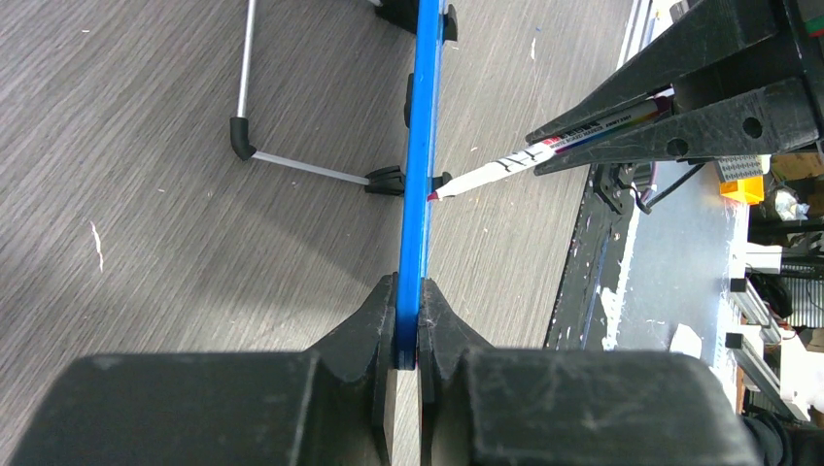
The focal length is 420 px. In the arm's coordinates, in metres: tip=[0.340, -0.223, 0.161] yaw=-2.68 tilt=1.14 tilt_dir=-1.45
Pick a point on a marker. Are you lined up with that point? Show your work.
Marker: pixel (622, 120)
Going straight down, the gripper lands at: (270, 293)
Gap right in the picture ≈ 0.114 m
Gap up in the picture ≈ 0.083 m
Picture right, in the arm's axes = (cos(yaw), sin(yaw)) = (cos(-2.68), sin(-2.68)) = (-0.895, -0.445)
Picture up, in the arm's axes = (-sin(yaw), cos(yaw)) = (0.445, -0.895)
Move = gap right × picture right + gap up × picture up = 0.114 × (-0.895, -0.445) + 0.083 × (0.445, -0.895) = (-0.065, -0.125) m
Goal = tip + move = (0.340, -0.223) + (-0.065, -0.125) = (0.275, -0.348) m
Length of the move = √((-0.065)² + (-0.125)²) = 0.141 m
Lined up (within 0.02 m)? 0.141 ≥ 0.02, so no
